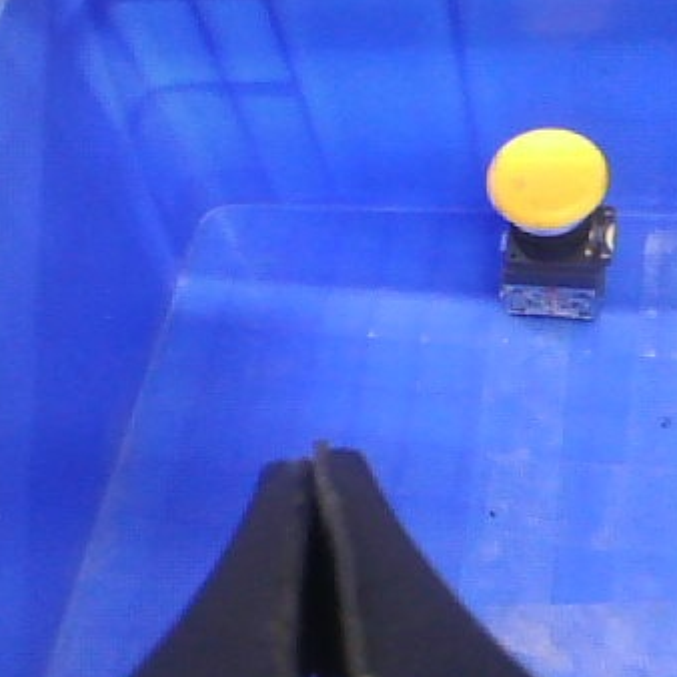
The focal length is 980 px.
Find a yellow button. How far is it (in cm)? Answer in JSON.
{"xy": [549, 175], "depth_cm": 30.9}
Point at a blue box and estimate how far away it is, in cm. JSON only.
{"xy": [167, 239], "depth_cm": 40.5}
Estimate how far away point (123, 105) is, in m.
0.363
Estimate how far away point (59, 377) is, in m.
0.331
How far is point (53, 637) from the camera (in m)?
0.330
